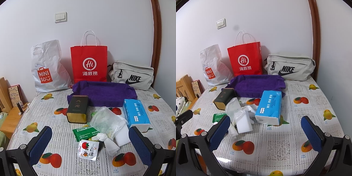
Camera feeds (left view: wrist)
Q: Pick the farther one: the white sponge block near column 122, row 135 or the dark tin near column 77, row 109. Answer in a sentence.
A: Between the white sponge block near column 122, row 135 and the dark tin near column 77, row 109, the more distant from the lens is the dark tin.
Q: The green packet near column 85, row 133: how long? Answer in a sentence.
A: Measured end to end, the green packet near column 85, row 133 is approximately 8.2 centimeters.
